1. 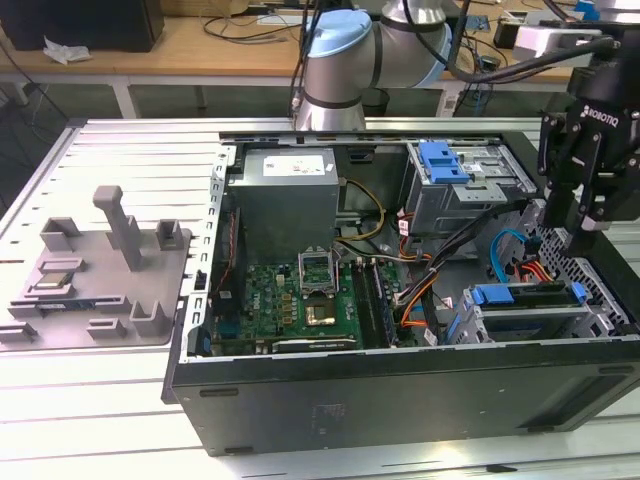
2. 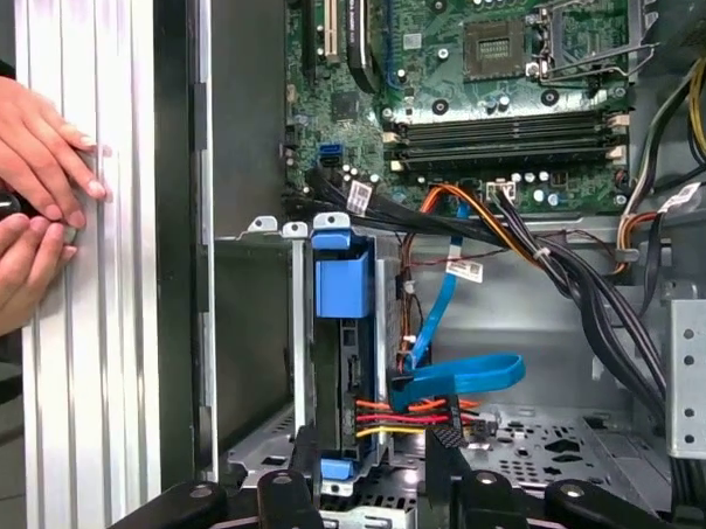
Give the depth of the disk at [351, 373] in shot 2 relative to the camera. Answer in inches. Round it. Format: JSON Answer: {"estimate_in": 9}
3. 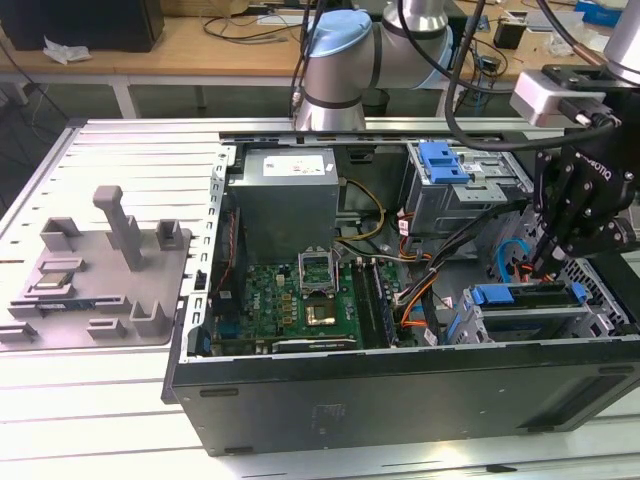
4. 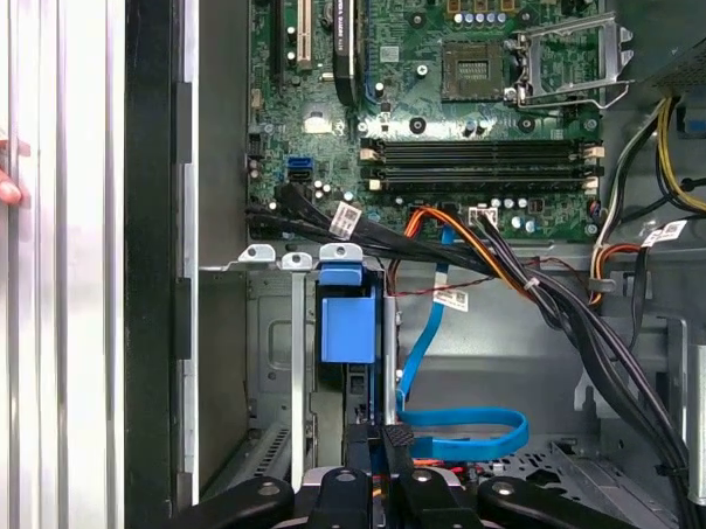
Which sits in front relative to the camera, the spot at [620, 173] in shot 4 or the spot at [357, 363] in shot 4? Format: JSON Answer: {"estimate": "spot at [357, 363] in shot 4"}
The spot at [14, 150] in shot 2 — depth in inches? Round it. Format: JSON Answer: {"estimate_in": 16}
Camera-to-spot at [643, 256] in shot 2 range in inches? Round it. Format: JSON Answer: {"estimate_in": 11}
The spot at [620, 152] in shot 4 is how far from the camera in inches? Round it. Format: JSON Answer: {"estimate_in": 13}
